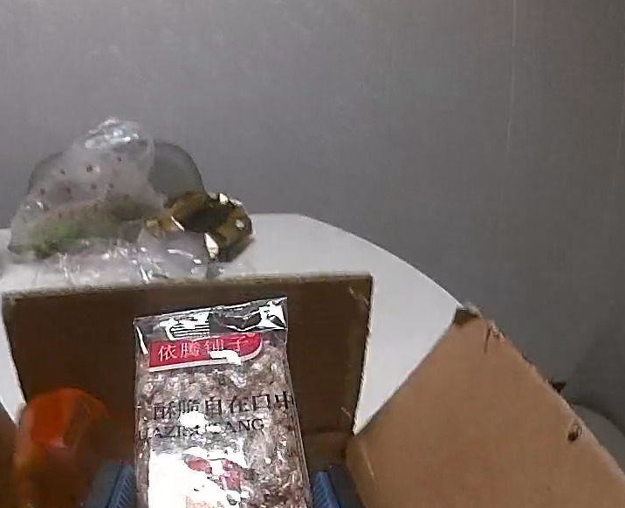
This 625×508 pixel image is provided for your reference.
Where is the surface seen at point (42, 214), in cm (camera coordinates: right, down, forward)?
(-31.6, -5.6, 58.1)

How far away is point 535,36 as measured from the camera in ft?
4.083

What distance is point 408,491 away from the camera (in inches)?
6.69

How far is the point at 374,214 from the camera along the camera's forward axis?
1.348 metres

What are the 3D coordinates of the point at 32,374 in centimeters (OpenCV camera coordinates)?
(-10.1, 4.2, 17.2)

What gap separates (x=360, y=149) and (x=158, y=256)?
796 mm

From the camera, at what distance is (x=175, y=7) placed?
3.571 ft

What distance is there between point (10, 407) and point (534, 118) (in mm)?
1365

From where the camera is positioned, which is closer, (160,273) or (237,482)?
(237,482)

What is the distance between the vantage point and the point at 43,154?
113.7 centimetres

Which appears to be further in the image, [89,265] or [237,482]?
[89,265]

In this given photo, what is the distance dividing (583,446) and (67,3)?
1253 millimetres

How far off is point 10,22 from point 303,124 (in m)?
0.726

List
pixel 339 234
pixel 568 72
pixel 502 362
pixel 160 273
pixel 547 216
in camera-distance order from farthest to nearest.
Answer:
pixel 547 216, pixel 568 72, pixel 339 234, pixel 160 273, pixel 502 362

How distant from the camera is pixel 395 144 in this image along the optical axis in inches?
50.88

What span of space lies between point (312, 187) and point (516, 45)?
0.661 metres

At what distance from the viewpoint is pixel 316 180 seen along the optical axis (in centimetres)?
129.1

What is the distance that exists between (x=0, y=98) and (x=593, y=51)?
4.994 ft

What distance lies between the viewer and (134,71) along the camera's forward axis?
1.121m

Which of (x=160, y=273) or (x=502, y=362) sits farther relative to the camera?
(x=160, y=273)

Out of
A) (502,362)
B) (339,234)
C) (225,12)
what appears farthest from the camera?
(225,12)

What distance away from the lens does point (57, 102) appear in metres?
1.104

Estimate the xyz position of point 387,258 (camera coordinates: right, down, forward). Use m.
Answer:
(0.099, 0.005, 0.713)
